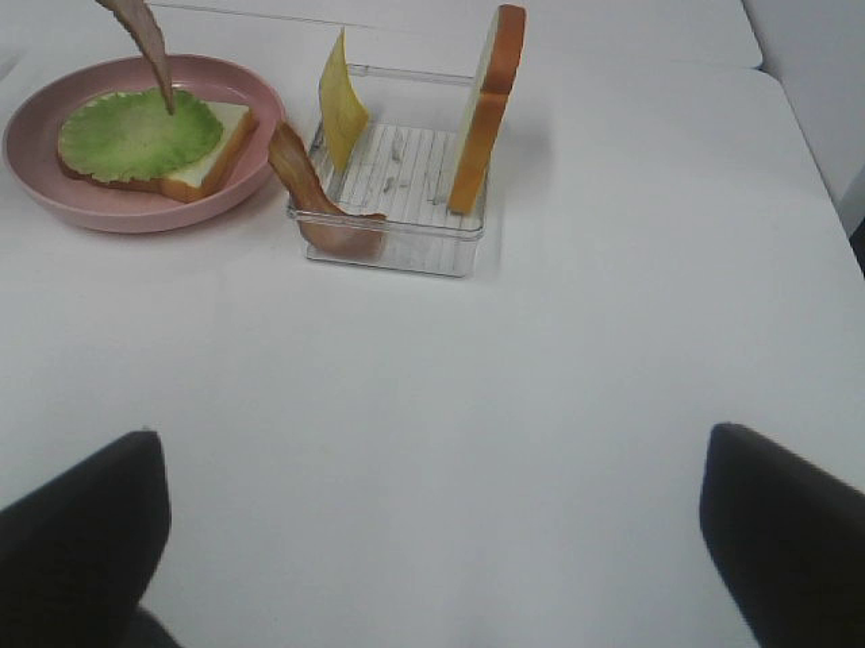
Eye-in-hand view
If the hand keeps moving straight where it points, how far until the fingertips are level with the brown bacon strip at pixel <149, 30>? about 39.9 centimetres
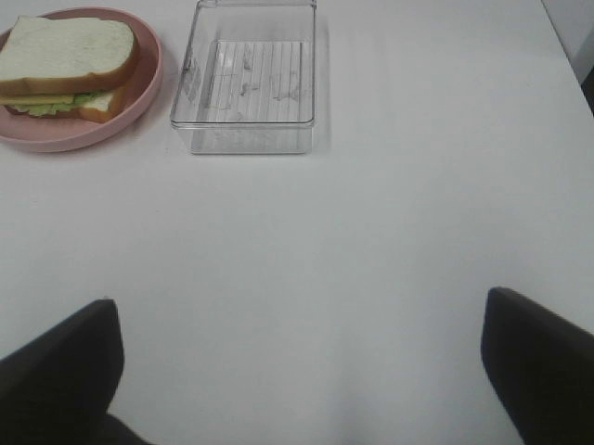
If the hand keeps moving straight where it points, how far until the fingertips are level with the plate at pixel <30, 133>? about 36.3 centimetres
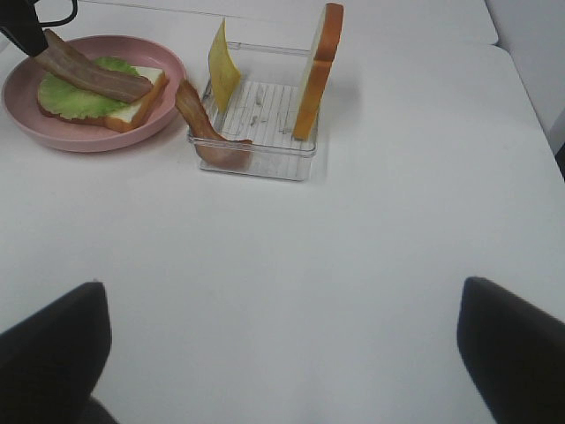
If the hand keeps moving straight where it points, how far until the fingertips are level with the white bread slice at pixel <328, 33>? about 34.5 centimetres
